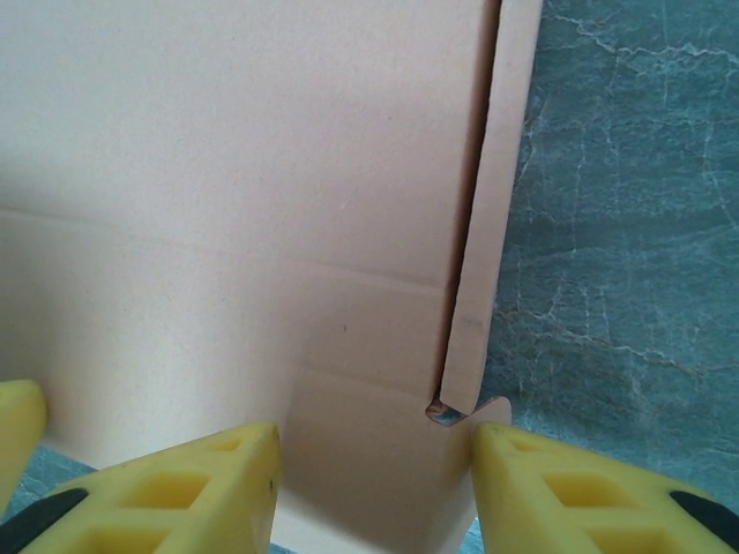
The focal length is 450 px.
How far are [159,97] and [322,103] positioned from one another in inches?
1.55

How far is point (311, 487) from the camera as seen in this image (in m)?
0.095

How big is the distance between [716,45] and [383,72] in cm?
7.9

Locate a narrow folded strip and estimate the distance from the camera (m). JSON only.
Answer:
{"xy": [491, 208], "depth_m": 0.081}

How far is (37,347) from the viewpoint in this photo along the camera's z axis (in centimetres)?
12.2

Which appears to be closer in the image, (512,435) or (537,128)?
(512,435)

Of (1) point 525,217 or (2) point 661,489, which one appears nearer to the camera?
(2) point 661,489

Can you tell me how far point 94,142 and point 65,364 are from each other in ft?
0.192

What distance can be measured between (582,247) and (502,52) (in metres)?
0.055

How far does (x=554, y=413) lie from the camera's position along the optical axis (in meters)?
0.116

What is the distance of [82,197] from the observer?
0.358ft

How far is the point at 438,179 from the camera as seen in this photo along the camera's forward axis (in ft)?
0.267

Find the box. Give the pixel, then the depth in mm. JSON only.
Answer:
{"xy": [232, 173], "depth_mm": 94}

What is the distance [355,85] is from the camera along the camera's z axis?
8.4 centimetres

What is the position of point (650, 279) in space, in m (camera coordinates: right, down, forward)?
(0.066, 0.002, 0.107)

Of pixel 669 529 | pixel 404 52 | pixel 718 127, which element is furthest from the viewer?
pixel 718 127

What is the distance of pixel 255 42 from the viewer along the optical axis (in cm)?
9.0

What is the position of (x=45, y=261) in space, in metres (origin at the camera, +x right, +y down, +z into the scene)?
(-0.086, -0.003, 0.117)

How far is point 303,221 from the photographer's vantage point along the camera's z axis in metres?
0.090
